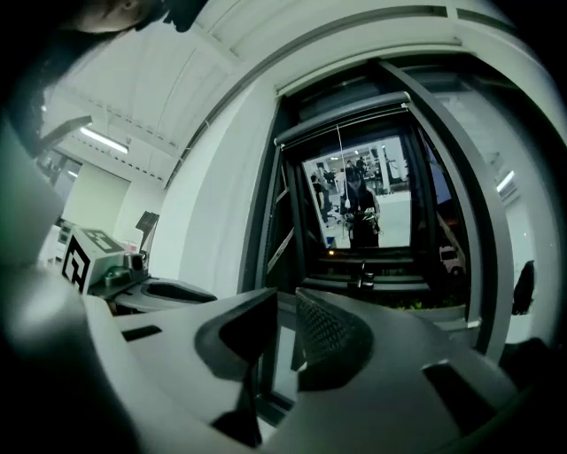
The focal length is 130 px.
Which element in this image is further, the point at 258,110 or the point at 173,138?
the point at 173,138

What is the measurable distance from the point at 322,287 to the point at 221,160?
0.784m

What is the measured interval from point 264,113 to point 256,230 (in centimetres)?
74.6

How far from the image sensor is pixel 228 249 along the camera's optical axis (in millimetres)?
476

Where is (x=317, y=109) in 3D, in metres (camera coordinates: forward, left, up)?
(0.886, -0.271, 0.921)

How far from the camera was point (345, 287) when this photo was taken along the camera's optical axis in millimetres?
604

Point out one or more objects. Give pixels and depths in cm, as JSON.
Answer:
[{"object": "screen", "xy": [341, 125], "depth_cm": 48.7}]

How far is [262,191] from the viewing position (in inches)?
24.06

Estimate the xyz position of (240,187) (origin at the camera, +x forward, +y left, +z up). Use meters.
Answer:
(0.548, 0.187, 0.149)

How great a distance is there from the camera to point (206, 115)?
121.7 centimetres

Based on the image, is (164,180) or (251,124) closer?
(251,124)

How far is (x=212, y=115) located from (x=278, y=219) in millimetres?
1672

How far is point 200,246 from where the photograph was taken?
39.2cm

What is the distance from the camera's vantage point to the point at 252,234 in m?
0.543

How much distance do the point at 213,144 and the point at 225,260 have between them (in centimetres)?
50.5

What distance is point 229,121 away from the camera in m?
0.527

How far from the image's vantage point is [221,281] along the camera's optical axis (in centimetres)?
43.5

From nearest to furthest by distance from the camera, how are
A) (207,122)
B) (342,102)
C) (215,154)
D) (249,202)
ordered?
(215,154)
(249,202)
(342,102)
(207,122)
